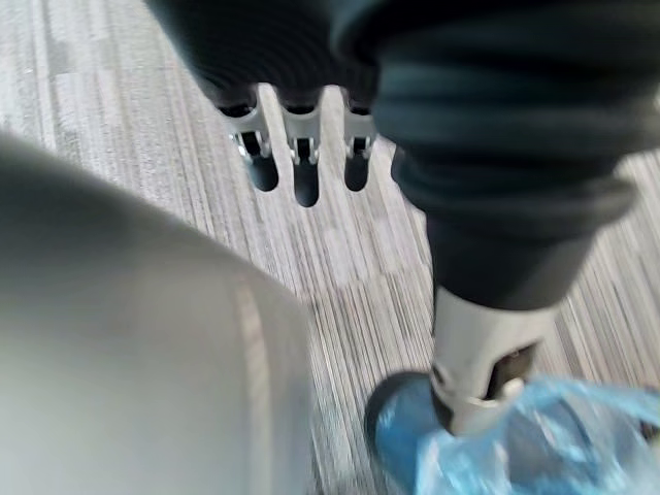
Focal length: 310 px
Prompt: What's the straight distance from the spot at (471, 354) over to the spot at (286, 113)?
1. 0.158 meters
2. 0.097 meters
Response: 2.

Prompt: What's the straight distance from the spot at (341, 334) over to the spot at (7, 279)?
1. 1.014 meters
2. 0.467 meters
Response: 2.

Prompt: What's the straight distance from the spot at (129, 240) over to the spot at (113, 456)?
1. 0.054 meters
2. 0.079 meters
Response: 2.

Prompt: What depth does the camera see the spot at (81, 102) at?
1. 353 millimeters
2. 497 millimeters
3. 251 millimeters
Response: 2.

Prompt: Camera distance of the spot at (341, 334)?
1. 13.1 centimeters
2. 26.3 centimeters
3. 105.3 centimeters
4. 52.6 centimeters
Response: 4.

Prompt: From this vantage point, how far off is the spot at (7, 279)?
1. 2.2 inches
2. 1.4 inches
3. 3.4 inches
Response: 3.

